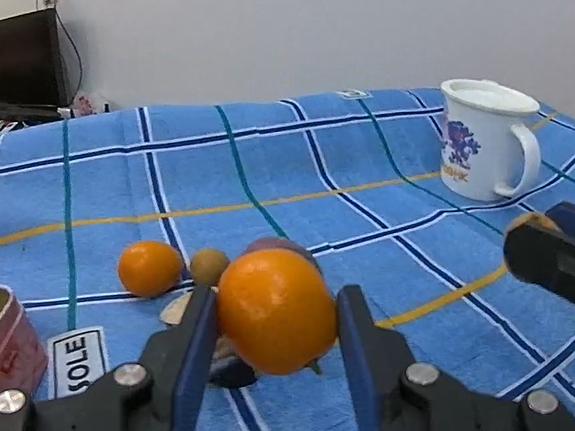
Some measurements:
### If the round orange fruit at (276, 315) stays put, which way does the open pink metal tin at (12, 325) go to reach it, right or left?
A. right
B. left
A. right

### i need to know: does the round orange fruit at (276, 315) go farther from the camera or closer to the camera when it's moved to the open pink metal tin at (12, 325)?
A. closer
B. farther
B. farther

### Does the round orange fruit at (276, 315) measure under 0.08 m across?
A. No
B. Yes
B. Yes

